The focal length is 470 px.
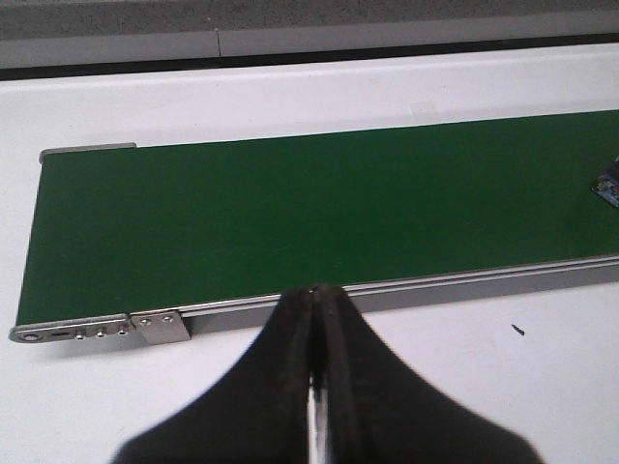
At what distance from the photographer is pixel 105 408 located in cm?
36.8

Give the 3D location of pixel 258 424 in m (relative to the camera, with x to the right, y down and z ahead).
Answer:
(-0.007, 0.028, 0.063)

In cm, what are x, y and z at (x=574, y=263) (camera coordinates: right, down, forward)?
(21.0, 4.2, 38.1)

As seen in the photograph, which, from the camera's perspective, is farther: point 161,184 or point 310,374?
point 161,184

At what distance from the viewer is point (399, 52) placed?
596 mm

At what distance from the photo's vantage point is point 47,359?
38.3 centimetres

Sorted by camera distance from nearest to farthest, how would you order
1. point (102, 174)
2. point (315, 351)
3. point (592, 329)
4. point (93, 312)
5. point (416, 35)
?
point (315, 351)
point (93, 312)
point (102, 174)
point (592, 329)
point (416, 35)

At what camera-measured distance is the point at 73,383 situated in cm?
37.5

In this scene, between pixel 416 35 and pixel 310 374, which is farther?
pixel 416 35

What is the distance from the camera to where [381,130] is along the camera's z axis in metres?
0.439

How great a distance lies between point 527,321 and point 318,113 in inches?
11.81

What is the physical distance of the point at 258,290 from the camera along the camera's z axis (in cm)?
35.2

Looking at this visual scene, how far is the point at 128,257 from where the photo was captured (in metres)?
0.359

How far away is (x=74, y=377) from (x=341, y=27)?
437 mm

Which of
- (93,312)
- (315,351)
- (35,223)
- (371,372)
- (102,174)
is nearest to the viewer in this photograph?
(371,372)

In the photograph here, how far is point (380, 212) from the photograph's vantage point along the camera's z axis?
39.3 cm

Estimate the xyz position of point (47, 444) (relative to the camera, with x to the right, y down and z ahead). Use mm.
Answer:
(-194, 173, 352)

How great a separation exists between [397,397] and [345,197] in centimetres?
33.0

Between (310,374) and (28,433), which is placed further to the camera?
(28,433)

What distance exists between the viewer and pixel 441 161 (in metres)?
0.424

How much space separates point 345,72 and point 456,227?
0.270 m

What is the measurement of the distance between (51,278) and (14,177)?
0.581ft

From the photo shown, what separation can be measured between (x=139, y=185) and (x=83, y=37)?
212 mm
